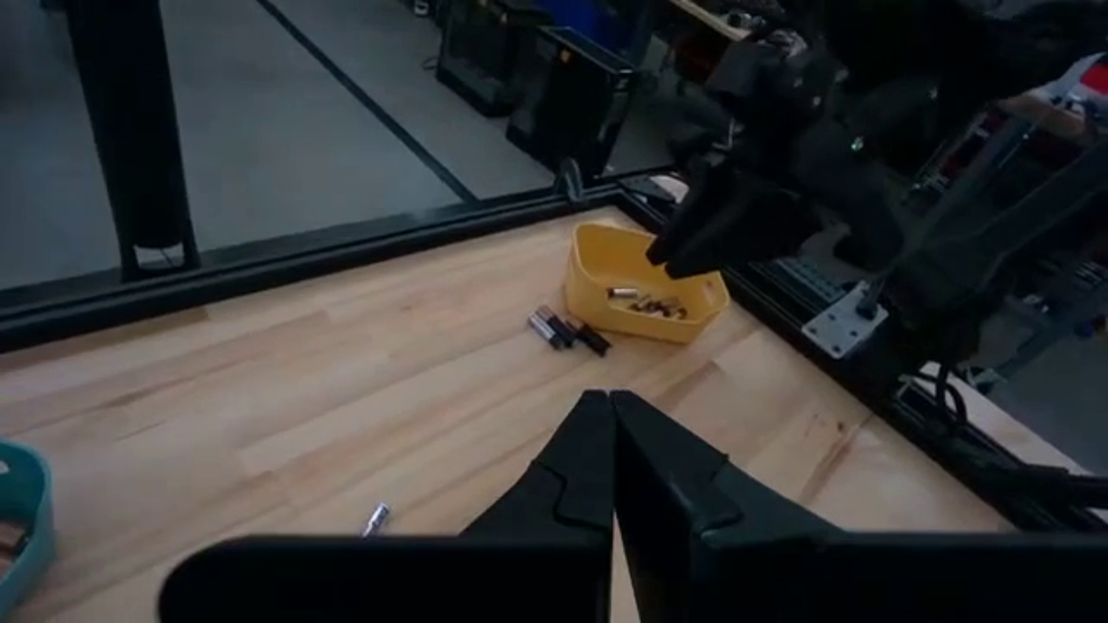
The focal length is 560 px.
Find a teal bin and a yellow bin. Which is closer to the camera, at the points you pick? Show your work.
Teal bin: at (25, 469), depth ≈ 26.0 cm
Yellow bin: at (610, 265), depth ≈ 59.2 cm
Depths: 26.0 < 59.2
Closer to the camera: teal bin
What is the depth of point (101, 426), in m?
0.333
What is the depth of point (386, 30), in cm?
325.4
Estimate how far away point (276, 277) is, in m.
0.452
